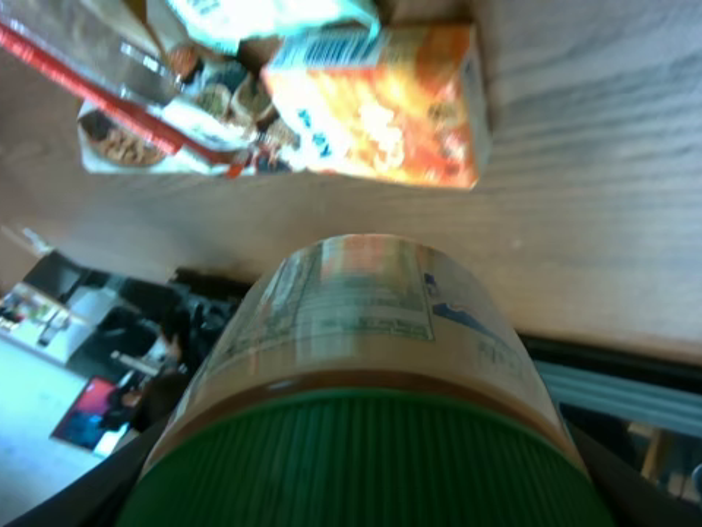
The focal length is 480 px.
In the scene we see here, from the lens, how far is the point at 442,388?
0.065 meters

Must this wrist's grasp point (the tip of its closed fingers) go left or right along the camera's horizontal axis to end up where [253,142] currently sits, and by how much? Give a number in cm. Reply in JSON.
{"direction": "left", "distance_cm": 4.7}

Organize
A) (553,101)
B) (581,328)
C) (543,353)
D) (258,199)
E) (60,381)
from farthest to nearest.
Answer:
(60,381) → (258,199) → (543,353) → (581,328) → (553,101)

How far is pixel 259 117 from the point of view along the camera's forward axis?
203mm

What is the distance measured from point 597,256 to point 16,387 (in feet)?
14.841

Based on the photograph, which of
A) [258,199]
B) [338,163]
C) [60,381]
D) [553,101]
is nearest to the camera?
[553,101]

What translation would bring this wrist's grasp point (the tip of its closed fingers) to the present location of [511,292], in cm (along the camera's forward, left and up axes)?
(18.0, -9.0, 1.8)

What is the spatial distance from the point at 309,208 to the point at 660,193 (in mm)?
192

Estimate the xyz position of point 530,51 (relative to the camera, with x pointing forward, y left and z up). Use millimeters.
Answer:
(147, -57, 67)

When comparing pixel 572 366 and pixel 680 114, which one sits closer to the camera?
pixel 680 114

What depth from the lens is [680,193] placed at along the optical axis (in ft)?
0.540

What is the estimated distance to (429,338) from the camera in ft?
0.242

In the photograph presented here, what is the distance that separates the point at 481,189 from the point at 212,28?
0.128 m

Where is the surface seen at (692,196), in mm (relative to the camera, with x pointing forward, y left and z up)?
(163, -123, 24)

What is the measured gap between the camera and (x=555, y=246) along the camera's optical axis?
22.2cm

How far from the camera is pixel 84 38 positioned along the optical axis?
17.5 cm

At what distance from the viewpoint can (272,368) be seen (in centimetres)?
7.0

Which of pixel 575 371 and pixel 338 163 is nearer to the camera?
pixel 338 163

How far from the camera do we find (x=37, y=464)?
3735mm

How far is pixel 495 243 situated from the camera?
0.242 m

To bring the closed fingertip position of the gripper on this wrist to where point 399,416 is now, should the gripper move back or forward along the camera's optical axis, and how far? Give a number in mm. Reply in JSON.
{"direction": "back", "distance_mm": 35}

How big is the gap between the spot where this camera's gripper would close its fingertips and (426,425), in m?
0.039

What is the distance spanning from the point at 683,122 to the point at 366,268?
122mm

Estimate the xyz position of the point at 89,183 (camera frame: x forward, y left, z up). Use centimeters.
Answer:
(45.6, 24.5, 7.5)

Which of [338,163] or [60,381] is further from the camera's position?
[60,381]

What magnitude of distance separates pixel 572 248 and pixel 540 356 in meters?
0.112

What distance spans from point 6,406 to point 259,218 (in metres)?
4.354
